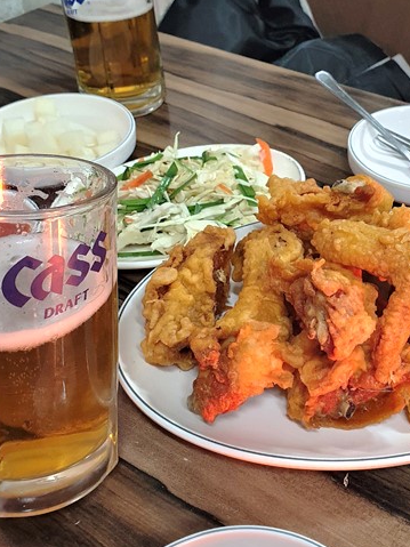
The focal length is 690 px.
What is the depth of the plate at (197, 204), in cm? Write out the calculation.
Endpoints: (117, 253), (303, 169)
Actual size ~ 16.0 cm
Size in the image = sqrt((303 - 117)**2 + (253 - 169)**2) = 204 px
Distance from the camera = focal length * actual size / size in the image = 690 * 16.0 / 204 = 54.1 cm
